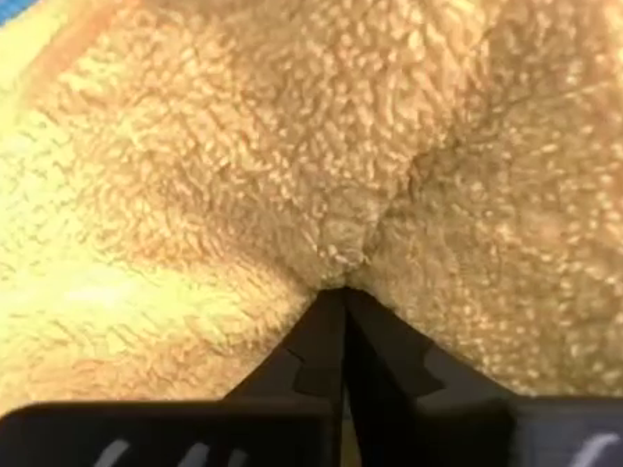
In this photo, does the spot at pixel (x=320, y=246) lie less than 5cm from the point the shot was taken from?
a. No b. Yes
a
